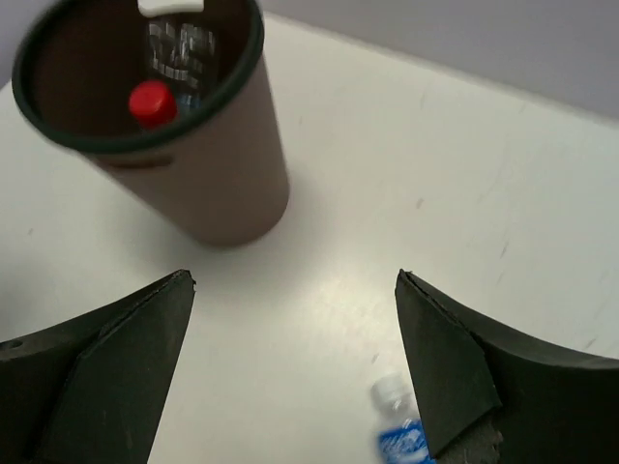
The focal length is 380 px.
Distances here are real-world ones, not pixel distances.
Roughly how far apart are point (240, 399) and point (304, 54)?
506mm

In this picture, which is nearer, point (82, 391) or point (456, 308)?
point (82, 391)

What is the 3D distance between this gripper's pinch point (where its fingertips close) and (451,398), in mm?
74

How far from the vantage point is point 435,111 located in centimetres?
52.8

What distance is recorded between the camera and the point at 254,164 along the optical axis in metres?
0.35

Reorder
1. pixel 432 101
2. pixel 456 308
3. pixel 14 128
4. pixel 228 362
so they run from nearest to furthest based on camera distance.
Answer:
pixel 456 308, pixel 228 362, pixel 432 101, pixel 14 128

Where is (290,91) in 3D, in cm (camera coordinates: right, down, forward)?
(-2.9, -22.1, 57.0)

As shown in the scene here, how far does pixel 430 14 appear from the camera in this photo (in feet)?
1.60

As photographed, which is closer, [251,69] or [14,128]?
[251,69]

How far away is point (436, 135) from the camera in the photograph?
51.3 centimetres

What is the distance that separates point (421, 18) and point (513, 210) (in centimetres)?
28.0

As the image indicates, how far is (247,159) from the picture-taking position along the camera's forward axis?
0.33m

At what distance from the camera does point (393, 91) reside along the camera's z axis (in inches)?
21.62

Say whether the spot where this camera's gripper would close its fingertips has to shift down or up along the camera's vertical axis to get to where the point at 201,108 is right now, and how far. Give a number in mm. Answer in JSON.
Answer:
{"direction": "up", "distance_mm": 103}

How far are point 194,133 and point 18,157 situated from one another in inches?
19.48

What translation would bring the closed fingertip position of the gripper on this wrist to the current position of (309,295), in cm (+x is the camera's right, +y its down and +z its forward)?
(0.5, 5.1, 29.9)

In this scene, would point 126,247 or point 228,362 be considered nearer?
point 228,362

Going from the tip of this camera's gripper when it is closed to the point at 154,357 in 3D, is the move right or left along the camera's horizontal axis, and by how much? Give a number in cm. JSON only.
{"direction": "left", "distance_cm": 4.1}

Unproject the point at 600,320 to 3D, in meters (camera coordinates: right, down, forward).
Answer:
(0.312, 0.089, 0.403)

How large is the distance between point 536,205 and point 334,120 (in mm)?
286

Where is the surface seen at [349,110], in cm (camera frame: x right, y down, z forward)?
(5.7, -18.3, 54.4)

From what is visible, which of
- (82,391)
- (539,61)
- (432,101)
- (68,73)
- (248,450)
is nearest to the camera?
(82,391)

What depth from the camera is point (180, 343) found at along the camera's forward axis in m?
0.14

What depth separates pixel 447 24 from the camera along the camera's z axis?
1.602 ft

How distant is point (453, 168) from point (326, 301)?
9.41 inches

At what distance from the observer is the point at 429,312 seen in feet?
0.35

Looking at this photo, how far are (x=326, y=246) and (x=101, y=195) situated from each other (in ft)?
1.09
